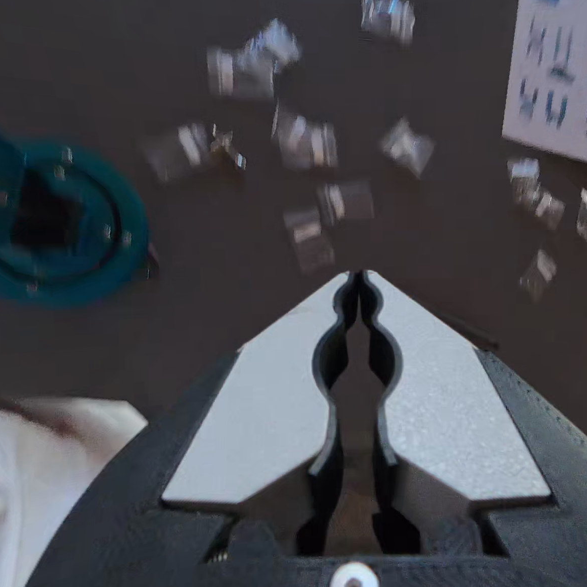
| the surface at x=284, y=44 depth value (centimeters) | 44.7 |
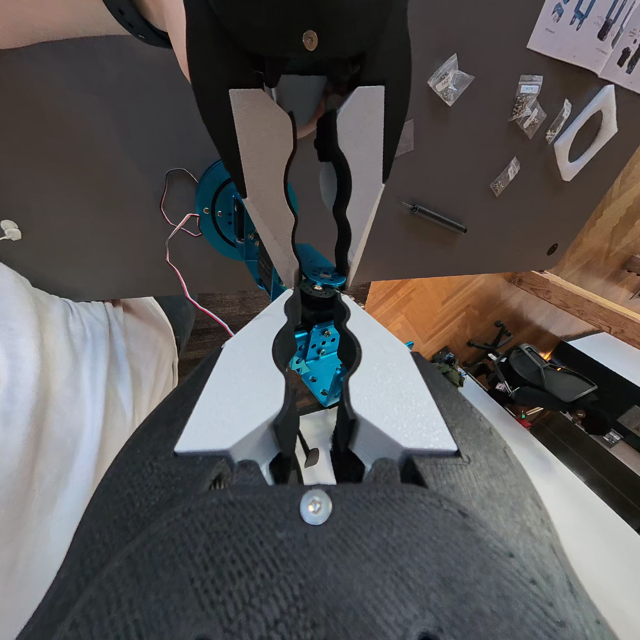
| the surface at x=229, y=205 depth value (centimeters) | 31.0 |
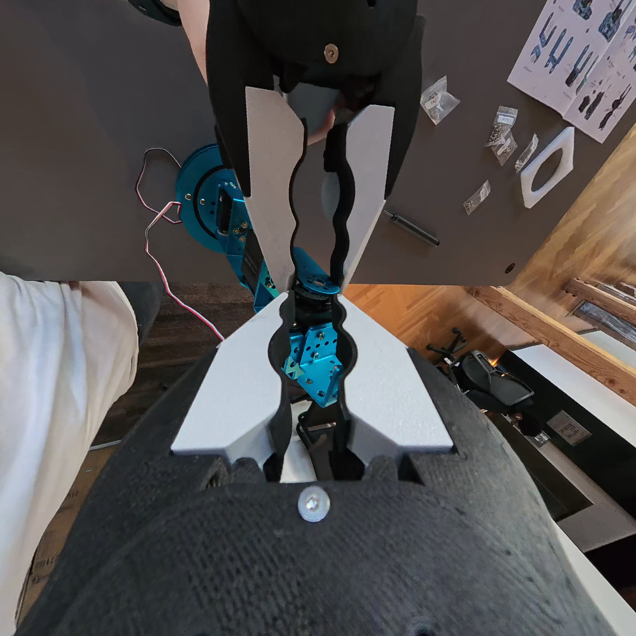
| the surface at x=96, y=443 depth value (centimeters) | 203.2 |
